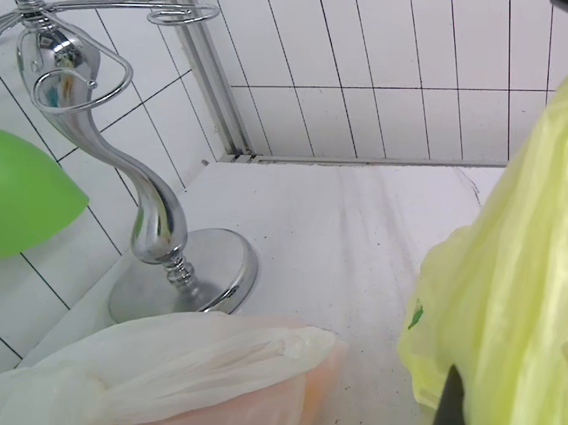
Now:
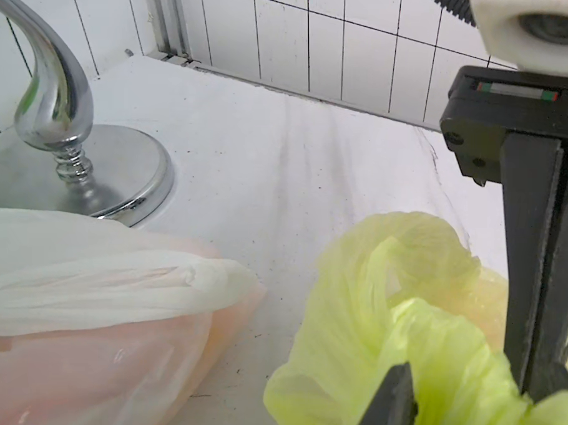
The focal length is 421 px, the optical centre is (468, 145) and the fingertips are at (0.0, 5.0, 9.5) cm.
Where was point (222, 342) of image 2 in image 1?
[317, 398]
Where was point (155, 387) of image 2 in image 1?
out of view
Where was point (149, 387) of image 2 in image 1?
out of view
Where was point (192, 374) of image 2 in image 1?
out of view
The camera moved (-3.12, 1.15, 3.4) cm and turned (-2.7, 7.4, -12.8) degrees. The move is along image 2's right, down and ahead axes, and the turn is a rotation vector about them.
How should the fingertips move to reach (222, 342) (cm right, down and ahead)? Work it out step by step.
Match in image 1: (317, 398)
Lens distortion: small, but non-square pixels can throw off triangulation
Depth ≈ 28.5 cm
Right of the camera ≈ -16.8 cm
Down from the camera ≈ 12.6 cm
Offset = (right, down, depth) - fingertips = (-16.8, 12.6, 28.5) - (0.0, 5.0, 9.5) = (-16.8, 7.6, 19.0) cm
Would closing now pinch that exact spot? no
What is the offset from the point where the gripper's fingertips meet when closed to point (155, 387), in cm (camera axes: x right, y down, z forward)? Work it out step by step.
Match in image 1: out of view, so can't triangulate
Depth ≈ 24.5 cm
Right of the camera ≈ -18.4 cm
Down from the camera ≈ 13.3 cm
Offset = (right, down, depth) - fingertips = (-18.4, 13.3, 24.5) - (0.0, 5.0, 9.5) = (-18.4, 8.3, 15.0) cm
Would closing now pinch that exact spot? no
